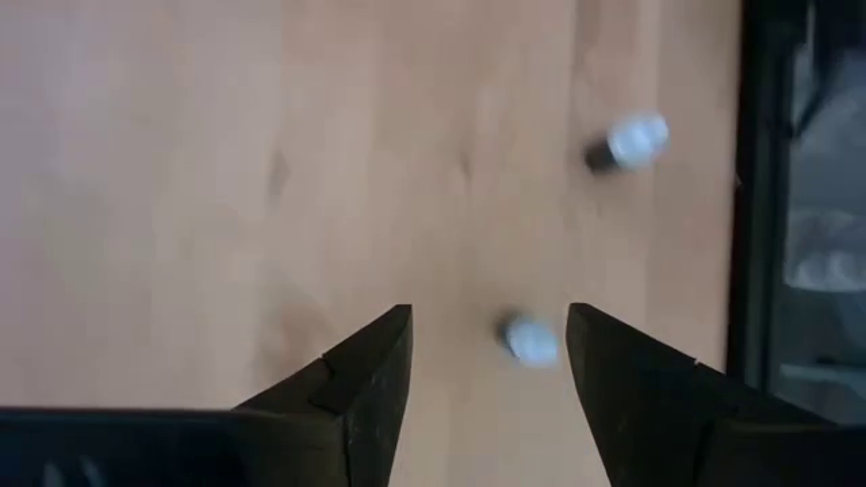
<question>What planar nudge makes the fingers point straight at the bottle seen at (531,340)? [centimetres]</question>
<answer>right: 2.8 centimeters; down: 4.1 centimeters</answer>
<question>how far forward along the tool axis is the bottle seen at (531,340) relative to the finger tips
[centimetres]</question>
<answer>5.9 centimeters</answer>
